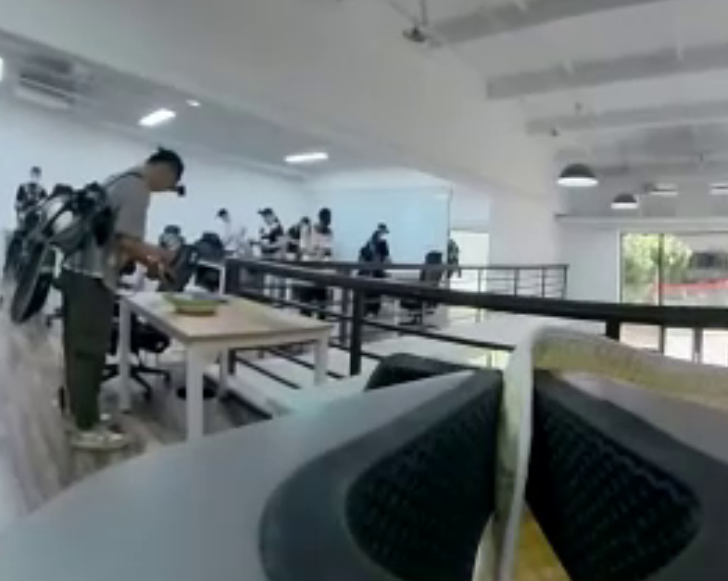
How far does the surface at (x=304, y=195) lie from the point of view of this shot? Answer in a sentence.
The camera sees the surface at (x=304, y=195) at a depth of 627 cm.
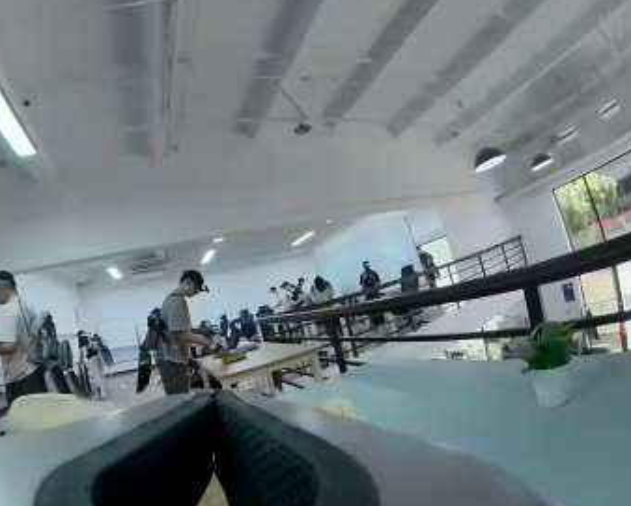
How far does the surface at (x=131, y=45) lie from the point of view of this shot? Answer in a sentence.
The camera sees the surface at (x=131, y=45) at a depth of 172 cm.
